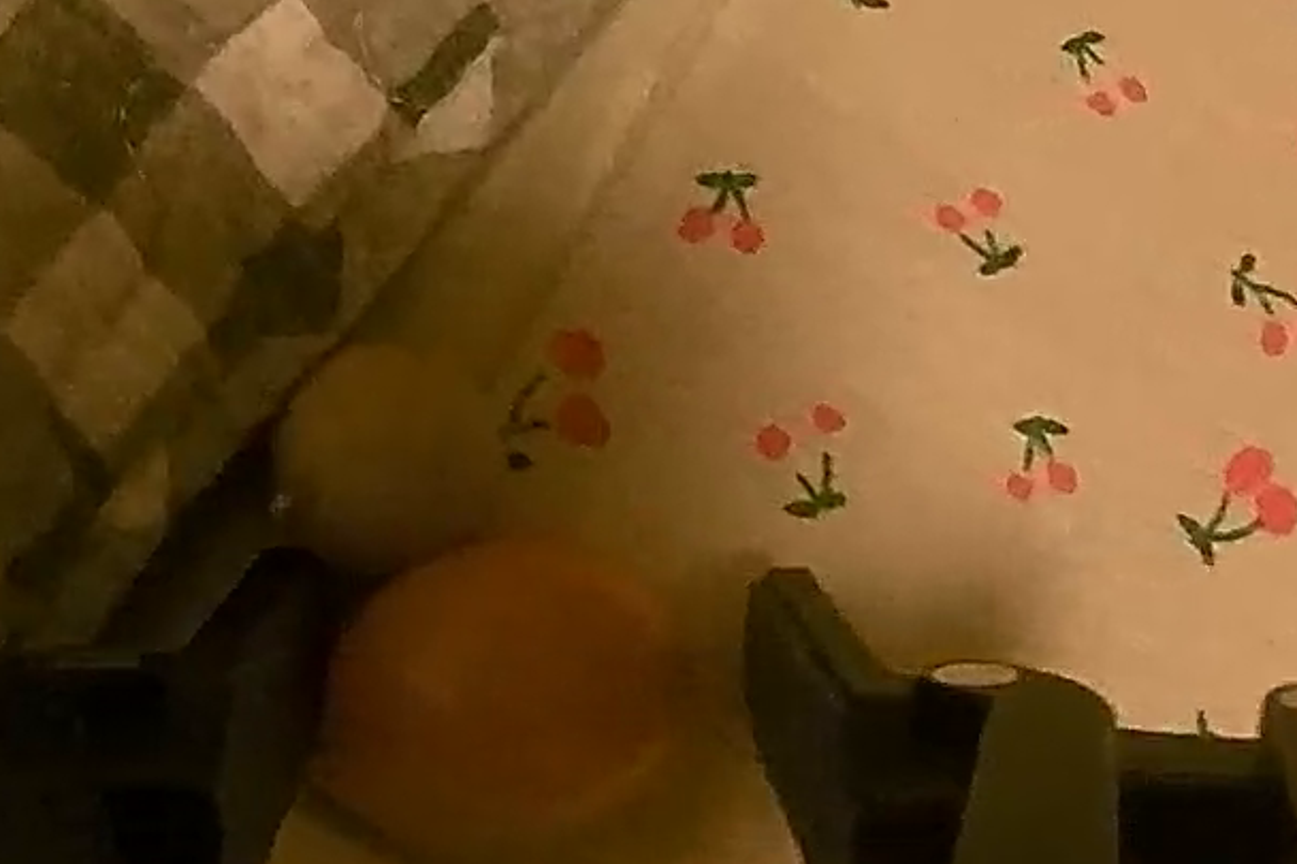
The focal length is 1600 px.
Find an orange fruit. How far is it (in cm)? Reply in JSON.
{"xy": [504, 692], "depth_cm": 13.5}
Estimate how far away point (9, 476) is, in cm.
13.9
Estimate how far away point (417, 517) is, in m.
0.15
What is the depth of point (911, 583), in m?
0.17
